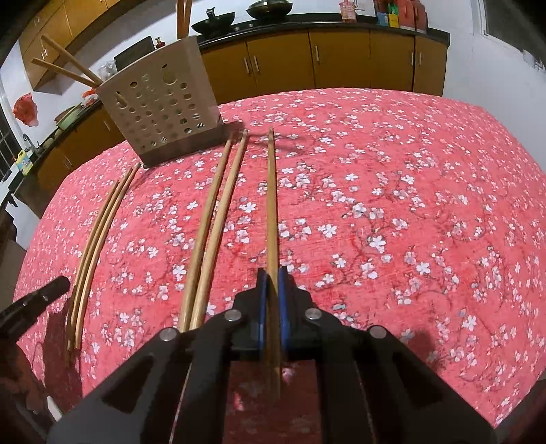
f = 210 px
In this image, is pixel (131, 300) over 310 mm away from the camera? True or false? false
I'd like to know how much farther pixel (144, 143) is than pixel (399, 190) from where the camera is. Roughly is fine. approximately 72 mm
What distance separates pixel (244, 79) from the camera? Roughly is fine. approximately 1083 mm
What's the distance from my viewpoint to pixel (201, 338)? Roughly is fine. approximately 61 mm
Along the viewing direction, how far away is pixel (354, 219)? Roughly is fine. approximately 146 mm
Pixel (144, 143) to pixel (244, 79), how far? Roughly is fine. approximately 1164 mm
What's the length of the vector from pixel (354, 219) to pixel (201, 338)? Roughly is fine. approximately 127 mm
